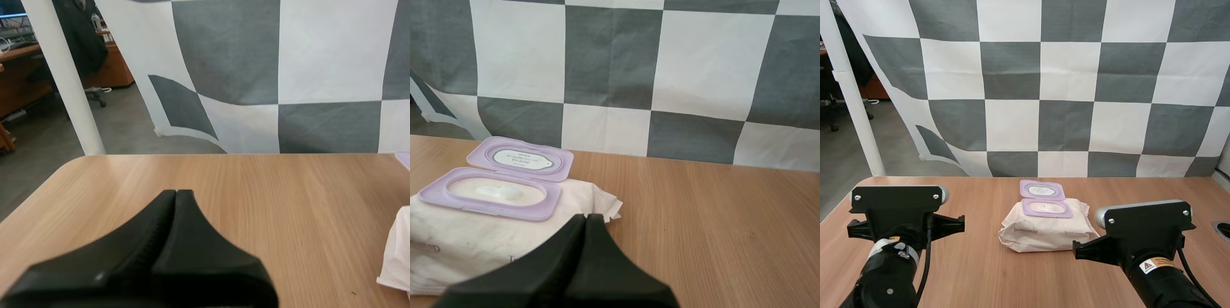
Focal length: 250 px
If you stretched a string from the pack at (x=398, y=257) straight to the spot at pixel (x=38, y=173), how long would it be?
Roughly 202.4 centimeters in a straight line.

How far is the pack at (x=398, y=257) from me, looking through this camera?
20.0 centimeters.

Assess if the spot at pixel (x=272, y=238) is at a larger distance from the camera than the spot at pixel (x=284, y=196).
No.

Which has the larger distance to the camera, the spot at pixel (x=8, y=234) or the spot at pixel (x=292, y=141)?
That's the spot at pixel (x=292, y=141).

The spot at pixel (x=38, y=173) — depth?
171.4 centimeters or so.

Are the camera and the spot at pixel (x=177, y=188) separated by more than 23 centimeters?
Yes.

How far is the spot at pixel (x=381, y=82) from me, looking through this camera?
It's roughly 37.3 centimeters from the lens.

